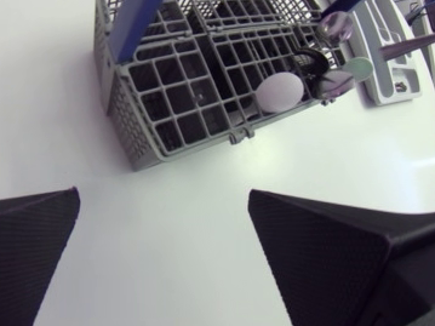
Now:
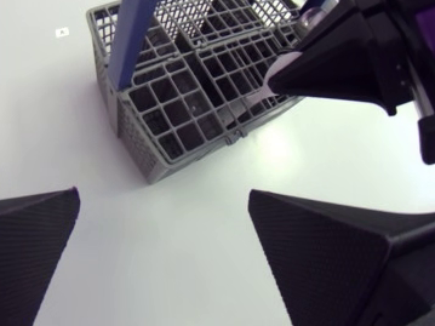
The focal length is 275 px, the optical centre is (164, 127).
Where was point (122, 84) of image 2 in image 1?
[123, 56]
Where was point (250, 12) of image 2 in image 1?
[271, 4]
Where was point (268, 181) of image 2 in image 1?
[261, 184]
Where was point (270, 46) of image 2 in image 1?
[289, 44]
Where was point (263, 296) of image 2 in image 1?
[239, 303]
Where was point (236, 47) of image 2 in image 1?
[253, 38]
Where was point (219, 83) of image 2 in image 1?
[231, 73]
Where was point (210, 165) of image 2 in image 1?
[203, 159]
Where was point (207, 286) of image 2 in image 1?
[184, 287]
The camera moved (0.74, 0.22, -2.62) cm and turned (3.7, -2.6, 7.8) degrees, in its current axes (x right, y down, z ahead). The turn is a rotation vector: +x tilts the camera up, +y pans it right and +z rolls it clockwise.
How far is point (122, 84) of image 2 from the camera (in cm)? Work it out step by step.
In image 1: (123, 56)
Lens distortion: small
With the camera's turn undone = (123, 56) rotated by (-3.7, 2.6, -7.8) degrees = (128, 80)
Disparity in x = 128 − 122 = 6 px, too small to triangulate
Depth by eye ≈ 18.6 cm
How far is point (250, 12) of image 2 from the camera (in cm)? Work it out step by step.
In image 1: (271, 4)
Lens distortion: too large to triangulate
Depth by eye ≈ 24.8 cm
